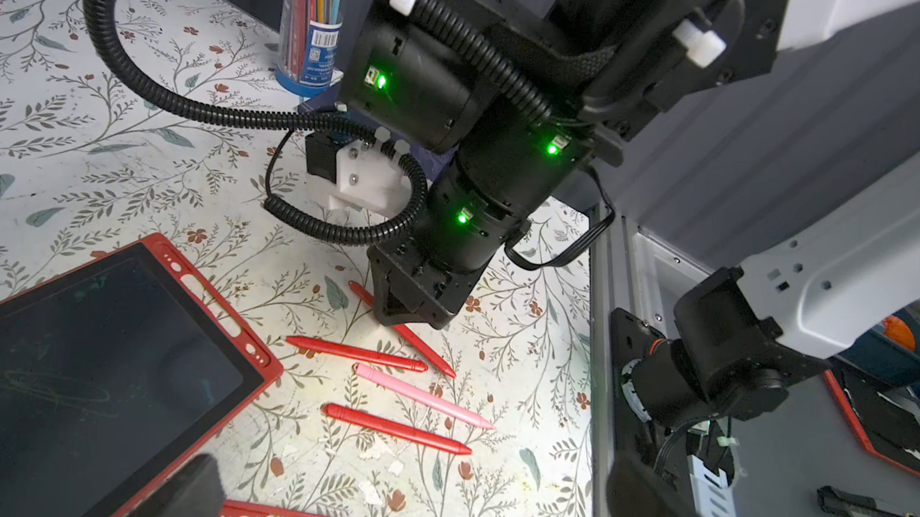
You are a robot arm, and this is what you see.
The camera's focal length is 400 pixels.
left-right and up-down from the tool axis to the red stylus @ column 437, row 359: 2.2 centimeters to the right and 13.7 centimeters down
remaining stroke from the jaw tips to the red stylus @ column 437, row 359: 19.2 centimeters
